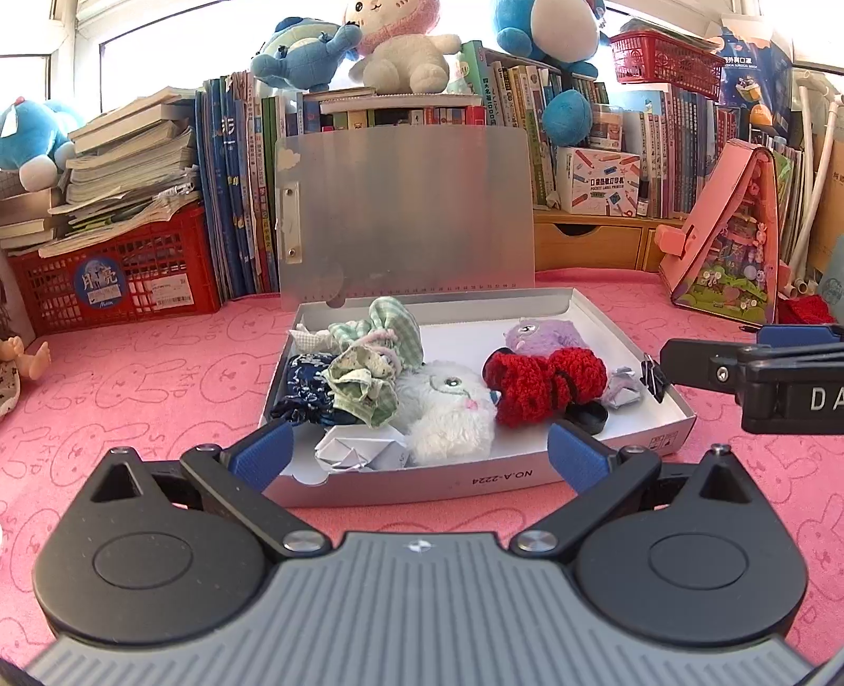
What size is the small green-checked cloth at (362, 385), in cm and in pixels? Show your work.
Physical size ≈ 5.1 cm
Edge pixels: (335, 358), (393, 416)
Size in the image = √((393 - 335)² + (416 - 358)²) = 82 px
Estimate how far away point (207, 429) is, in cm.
27.3
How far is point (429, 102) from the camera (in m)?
0.431
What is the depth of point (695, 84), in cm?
45.0
